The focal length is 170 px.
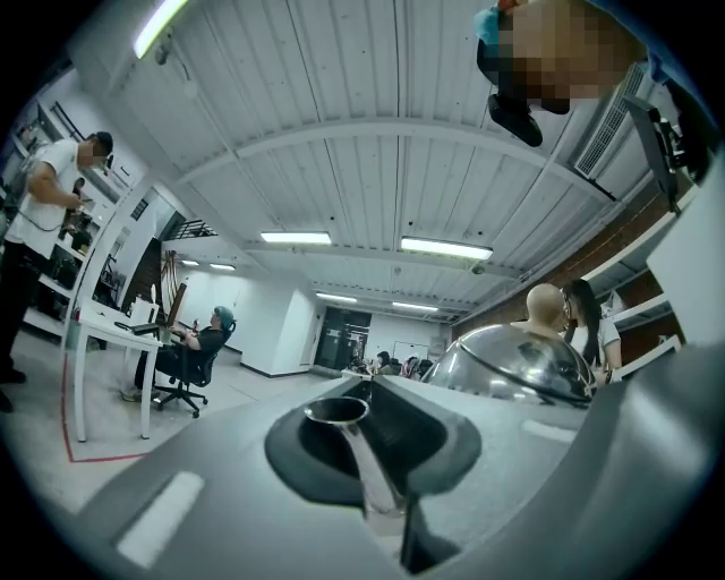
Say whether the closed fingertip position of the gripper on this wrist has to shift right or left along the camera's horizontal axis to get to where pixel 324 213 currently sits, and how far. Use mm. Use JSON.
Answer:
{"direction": "left", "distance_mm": 622}

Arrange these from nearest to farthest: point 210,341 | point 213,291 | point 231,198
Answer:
point 210,341 < point 231,198 < point 213,291

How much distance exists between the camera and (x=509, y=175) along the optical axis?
4.029ft

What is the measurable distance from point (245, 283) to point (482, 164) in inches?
224.89

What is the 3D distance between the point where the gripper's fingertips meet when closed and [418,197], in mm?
2183

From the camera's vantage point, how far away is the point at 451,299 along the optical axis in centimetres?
448.2

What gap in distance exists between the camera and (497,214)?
5.637 feet

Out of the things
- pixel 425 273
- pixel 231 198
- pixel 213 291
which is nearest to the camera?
pixel 231 198

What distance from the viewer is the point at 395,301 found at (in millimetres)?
4551

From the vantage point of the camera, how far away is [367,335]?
501.8 centimetres

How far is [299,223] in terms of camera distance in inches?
103.87

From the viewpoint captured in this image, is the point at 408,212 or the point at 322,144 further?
the point at 408,212

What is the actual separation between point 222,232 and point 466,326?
6.413 m

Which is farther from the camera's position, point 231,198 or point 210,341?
point 231,198

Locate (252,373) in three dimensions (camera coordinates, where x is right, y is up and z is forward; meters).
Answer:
(-2.676, -1.865, 3.380)

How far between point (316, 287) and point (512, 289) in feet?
16.076

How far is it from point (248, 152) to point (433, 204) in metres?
2.163

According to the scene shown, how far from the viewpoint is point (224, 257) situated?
14.065 ft

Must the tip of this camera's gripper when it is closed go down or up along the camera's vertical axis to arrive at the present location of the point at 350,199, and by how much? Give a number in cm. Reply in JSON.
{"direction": "up", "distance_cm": 126.7}

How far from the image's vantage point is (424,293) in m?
4.485

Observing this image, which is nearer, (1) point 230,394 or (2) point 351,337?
(1) point 230,394

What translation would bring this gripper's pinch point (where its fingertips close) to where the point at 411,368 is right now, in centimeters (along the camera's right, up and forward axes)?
(80.3, -129.2, 277.1)

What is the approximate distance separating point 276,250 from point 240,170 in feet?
5.638

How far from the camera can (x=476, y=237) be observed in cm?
217.8

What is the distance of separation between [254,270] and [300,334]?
2.372m

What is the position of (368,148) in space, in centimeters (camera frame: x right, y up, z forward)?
(2.2, 142.0, 138.9)

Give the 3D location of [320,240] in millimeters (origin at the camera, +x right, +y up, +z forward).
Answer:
(-650, 745, 2305)
